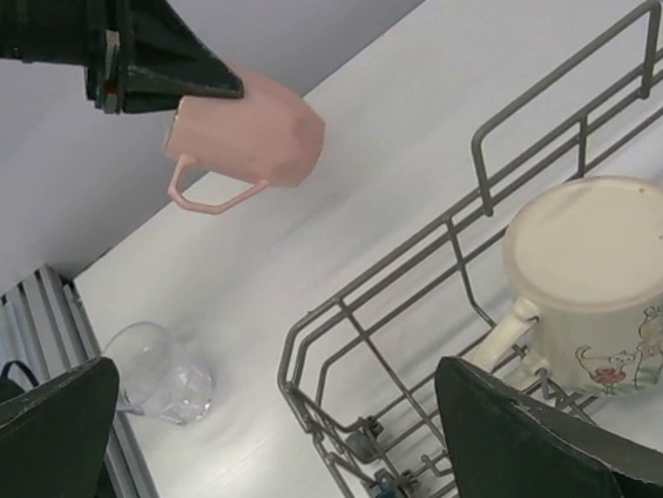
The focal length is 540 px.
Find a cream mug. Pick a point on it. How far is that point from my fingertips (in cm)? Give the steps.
Where the fingertips would meet: pixel (275, 368), depth ≈ 14.9 cm
Cream mug: pixel (599, 270), depth ≈ 30.2 cm
Ahead = object depth - fingertip depth = 30.2 - 14.9 = 15.3 cm
Right of the fingertips ≈ 17.9 cm
Down from the fingertips ≈ -3.4 cm
Straight-line distance = sqrt(ahead^2 + right^2 + down^2) = sqrt(15.3^2 + 17.9^2 + (-3.4)^2) = 23.8 cm
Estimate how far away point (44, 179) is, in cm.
67.7
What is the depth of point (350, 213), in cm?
57.7
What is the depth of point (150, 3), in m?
0.347
